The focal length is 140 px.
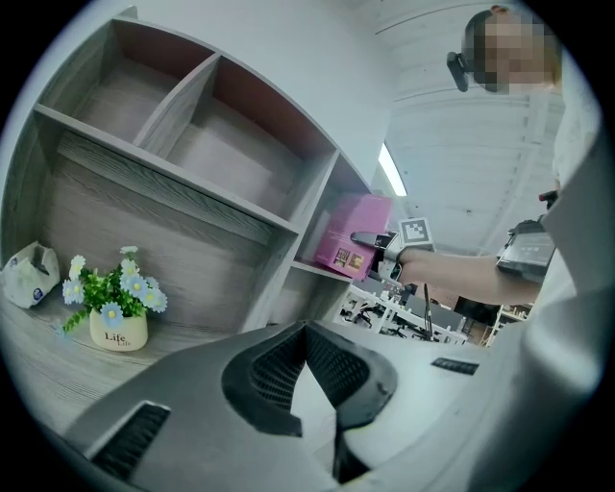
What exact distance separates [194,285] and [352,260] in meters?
0.399

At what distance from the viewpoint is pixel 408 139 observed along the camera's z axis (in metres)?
1.480

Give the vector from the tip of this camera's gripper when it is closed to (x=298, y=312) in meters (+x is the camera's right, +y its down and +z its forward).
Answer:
(-0.048, 0.215, 0.423)

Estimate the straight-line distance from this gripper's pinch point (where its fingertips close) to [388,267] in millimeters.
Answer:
247

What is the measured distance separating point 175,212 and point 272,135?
302mm

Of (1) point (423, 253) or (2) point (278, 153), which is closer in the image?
(1) point (423, 253)

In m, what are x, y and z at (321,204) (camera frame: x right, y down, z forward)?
(0.044, -0.136, 0.483)

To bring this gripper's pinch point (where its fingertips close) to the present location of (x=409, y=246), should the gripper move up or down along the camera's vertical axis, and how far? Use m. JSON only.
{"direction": "up", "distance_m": 0.048}

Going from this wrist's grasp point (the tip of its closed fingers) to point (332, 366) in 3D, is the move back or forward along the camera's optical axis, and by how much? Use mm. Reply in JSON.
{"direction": "back", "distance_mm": 40}

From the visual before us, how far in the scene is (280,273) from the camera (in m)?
0.296

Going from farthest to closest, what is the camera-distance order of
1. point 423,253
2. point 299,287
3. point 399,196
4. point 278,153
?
point 399,196
point 299,287
point 278,153
point 423,253

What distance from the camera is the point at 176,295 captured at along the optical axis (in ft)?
0.876

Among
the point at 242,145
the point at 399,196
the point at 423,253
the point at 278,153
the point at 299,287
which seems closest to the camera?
the point at 423,253

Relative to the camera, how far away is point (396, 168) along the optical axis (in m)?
1.651

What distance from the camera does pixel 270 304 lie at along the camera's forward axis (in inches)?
11.41

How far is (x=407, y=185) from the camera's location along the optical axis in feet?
7.815

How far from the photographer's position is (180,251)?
0.861 ft

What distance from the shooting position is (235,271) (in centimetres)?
35.2

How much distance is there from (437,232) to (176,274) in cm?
493.1

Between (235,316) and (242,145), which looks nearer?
(242,145)

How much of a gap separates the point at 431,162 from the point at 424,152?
0.229 metres

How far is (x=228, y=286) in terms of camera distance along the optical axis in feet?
1.135

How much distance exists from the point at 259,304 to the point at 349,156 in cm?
60.2

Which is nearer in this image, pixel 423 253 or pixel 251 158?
pixel 423 253

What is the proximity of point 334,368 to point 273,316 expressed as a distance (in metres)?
0.455

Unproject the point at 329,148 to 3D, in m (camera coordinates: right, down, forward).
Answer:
(0.049, -0.229, 0.310)

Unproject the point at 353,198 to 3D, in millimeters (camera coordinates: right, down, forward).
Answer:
(138, -141, 429)
